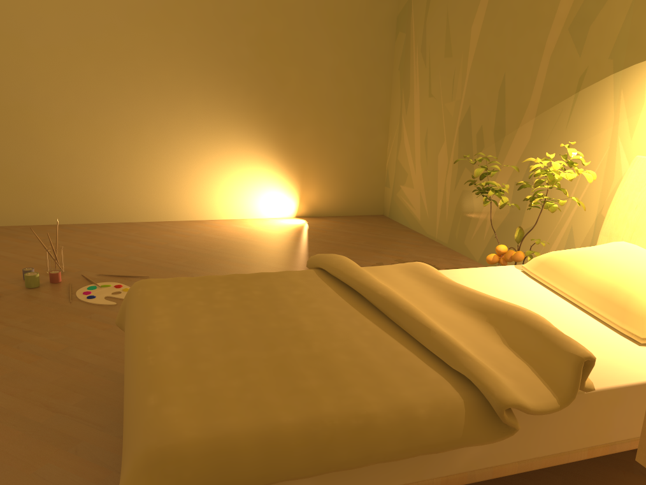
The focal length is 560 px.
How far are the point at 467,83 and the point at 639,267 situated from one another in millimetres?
2333

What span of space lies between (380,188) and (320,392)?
4.19 meters

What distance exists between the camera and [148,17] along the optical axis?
4.39 meters

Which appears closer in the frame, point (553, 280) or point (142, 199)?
point (553, 280)

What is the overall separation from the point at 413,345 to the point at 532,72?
7.93 ft

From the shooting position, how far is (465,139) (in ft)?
13.5

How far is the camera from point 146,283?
202 cm

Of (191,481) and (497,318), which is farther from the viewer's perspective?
(497,318)

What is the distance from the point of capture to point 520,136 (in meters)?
3.53

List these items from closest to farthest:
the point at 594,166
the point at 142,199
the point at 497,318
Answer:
the point at 497,318 → the point at 594,166 → the point at 142,199

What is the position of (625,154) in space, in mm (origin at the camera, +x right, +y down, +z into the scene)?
(1492, -434, 2789)

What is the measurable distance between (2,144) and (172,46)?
4.92 ft

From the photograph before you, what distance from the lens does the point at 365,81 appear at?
16.7 ft

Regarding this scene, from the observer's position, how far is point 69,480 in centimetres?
164

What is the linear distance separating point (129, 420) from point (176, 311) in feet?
1.84

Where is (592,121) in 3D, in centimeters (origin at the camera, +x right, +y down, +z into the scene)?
(142, -64, 298)

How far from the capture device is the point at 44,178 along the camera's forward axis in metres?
4.44

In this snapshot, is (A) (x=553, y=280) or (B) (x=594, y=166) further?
(B) (x=594, y=166)

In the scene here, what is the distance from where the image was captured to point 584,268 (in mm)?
2178

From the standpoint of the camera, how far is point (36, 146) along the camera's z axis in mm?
4372

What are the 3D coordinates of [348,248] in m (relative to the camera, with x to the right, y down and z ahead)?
(0.19, 0.04, 4.24)

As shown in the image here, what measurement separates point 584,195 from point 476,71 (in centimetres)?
133

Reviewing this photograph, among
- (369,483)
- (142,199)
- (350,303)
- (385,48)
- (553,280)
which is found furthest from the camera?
(385,48)
